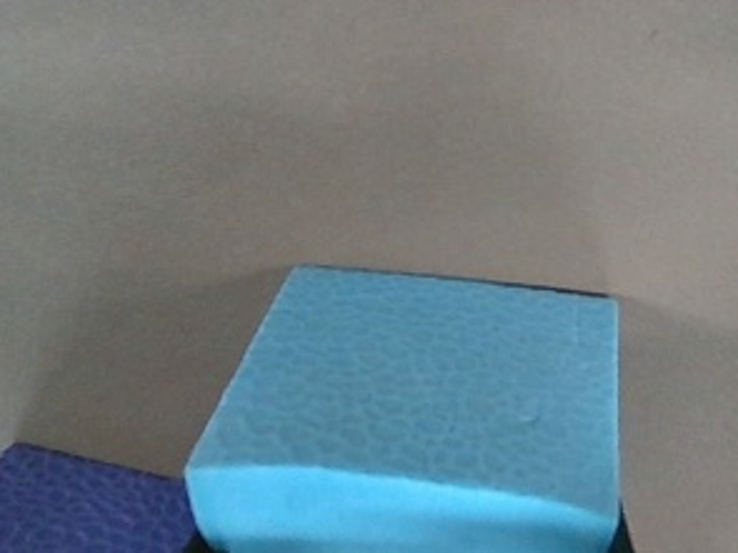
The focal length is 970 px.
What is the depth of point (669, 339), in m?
0.177
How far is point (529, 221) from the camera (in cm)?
17.1
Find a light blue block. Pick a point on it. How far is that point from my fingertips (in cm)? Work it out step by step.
Where the fingertips would meet: pixel (417, 519), depth: about 16.4 cm
Light blue block: pixel (406, 464), depth: about 12.3 cm
Forward = object depth - fingertip depth = 12.3 - 16.4 = -4.1 cm
Right of the fingertips: about 0.1 cm
Down from the fingertips: about -2.2 cm
Total distance = sqrt(forward^2 + right^2 + down^2) = sqrt((-4.1)^2 + 0.1^2 + (-2.2)^2) = 4.7 cm
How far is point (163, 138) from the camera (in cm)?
17.1
